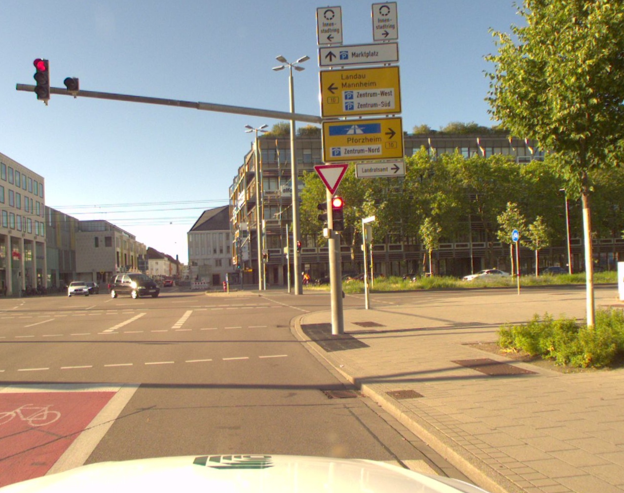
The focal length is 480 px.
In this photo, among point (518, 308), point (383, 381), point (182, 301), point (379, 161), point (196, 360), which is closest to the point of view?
point (383, 381)

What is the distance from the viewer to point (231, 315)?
17.4m

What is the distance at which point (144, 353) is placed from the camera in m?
8.87

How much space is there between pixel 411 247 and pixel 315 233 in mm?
14074

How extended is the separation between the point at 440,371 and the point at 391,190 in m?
55.9

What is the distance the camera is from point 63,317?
1737 cm

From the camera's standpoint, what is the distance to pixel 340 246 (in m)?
68.8

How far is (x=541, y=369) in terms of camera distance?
280 inches

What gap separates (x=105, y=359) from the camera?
8160 millimetres

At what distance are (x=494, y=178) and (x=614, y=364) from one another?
57829mm

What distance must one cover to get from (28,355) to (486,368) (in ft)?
26.5

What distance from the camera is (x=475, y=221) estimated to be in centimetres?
7416

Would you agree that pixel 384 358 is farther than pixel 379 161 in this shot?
No

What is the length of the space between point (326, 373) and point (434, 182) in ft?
192

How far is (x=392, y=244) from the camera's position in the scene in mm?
70763

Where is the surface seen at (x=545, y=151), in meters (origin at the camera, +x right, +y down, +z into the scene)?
(3.77, -1.53, 8.95)

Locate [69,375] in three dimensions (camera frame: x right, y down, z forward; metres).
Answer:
(-3.74, 1.97, 6.74)

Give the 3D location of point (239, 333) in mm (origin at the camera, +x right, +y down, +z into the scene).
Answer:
(-1908, 2200, 12066)

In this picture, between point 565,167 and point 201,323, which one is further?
point 201,323

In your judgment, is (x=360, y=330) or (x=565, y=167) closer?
(x=565, y=167)

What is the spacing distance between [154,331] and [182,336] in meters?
1.55

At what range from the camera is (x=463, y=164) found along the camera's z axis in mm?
59677

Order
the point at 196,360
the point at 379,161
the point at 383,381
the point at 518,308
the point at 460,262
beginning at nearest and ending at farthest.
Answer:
the point at 383,381, the point at 196,360, the point at 379,161, the point at 518,308, the point at 460,262
